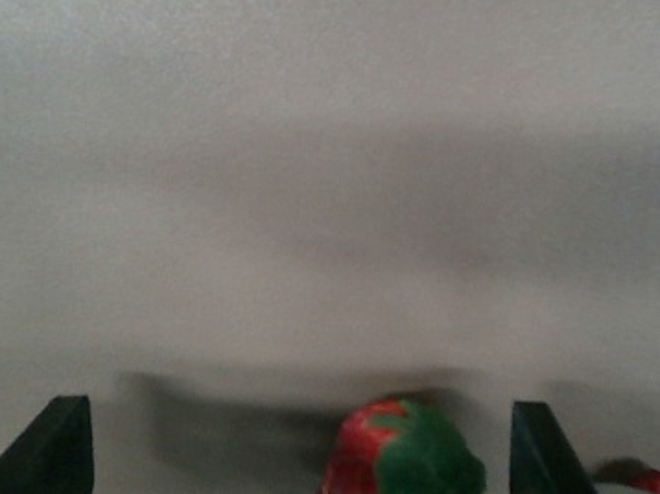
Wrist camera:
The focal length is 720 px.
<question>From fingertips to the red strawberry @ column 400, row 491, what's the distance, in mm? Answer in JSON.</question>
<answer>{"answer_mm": 31}</answer>
